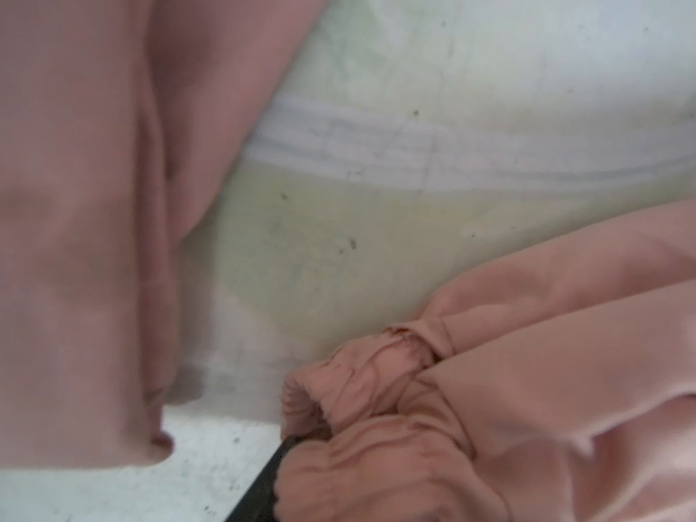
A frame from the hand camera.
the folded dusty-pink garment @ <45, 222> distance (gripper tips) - 9.1cm.
